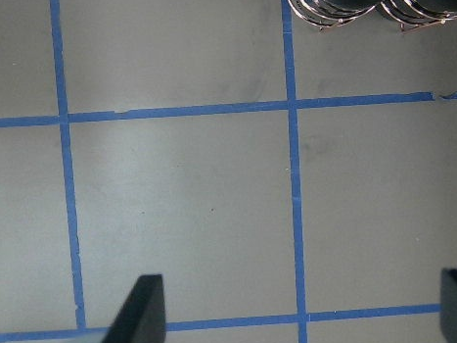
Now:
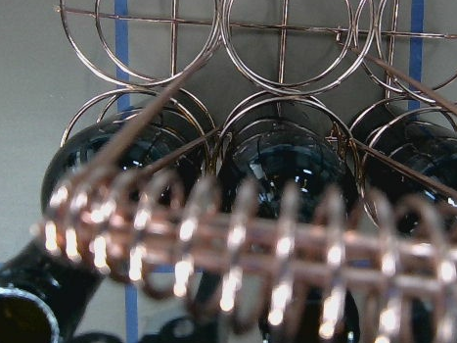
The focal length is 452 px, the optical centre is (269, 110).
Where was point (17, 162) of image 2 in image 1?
[203, 24]
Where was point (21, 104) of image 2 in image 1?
out of view
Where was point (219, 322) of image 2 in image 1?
on the gripper
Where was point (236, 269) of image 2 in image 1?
moved
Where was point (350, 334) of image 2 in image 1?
on the gripper
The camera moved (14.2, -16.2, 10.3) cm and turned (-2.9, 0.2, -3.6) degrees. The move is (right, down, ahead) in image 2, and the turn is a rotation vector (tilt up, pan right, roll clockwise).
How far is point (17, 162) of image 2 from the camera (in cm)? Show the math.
Match in image 1: (203, 24)
Lens distortion: small
With the camera's turn undone = (203, 24) rotated by (2.9, -0.2, 3.6) degrees = (207, -4)
Disparity in x = 207 − 17 = 190 px
Pixels from centre = 207 − 269 = -62 px
Depth = (focal length × move right − pixels from centre × move ahead) / disparity = (452 × 14.2 − (-62) × 10.3) / 190 = (6418.4 − (-638.6)) / 190 = 7057 / 190 = 37.1 cm
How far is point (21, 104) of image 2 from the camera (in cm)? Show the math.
Match in image 1: out of view, so can't triangulate
Estimated depth ≈ 36.5 cm
